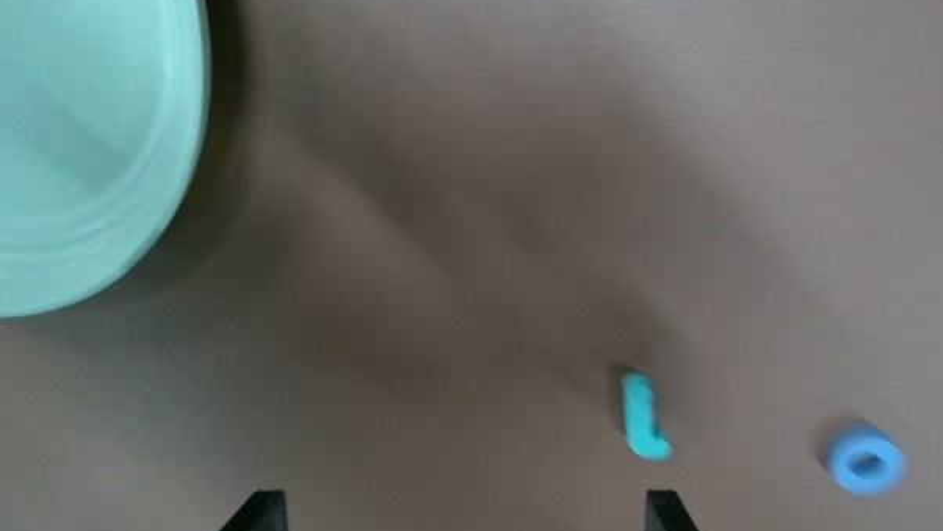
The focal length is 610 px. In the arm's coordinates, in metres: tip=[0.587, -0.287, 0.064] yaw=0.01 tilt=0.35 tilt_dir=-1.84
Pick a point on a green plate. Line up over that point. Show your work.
Green plate: pixel (77, 108)
Going straight down, the gripper lands at: (496, 360)
Error right in the image: about -0.137 m
Error up in the image: about 0.094 m
Image right, in the arm's axes = (cos(yaw), sin(yaw)) = (cos(0.01), sin(0.01)) = (1.000, 0.010)
Image up, in the arm's axes = (-sin(yaw), cos(yaw)) = (-0.010, 1.000)
Move = error right * image right + error up * image up = -0.137 * (1.000, 0.010) + 0.094 * (-0.010, 1.000) = (-0.138, 0.093) m
New position = tip + move = (0.587, -0.287) + (-0.138, 0.093) = (0.449, -0.194) m
Length of the move = sqrt((-0.138)^2 + 0.093^2) = 0.166 m
Lined up already (within 0.02 m)? 0.166 >= 0.02, so no
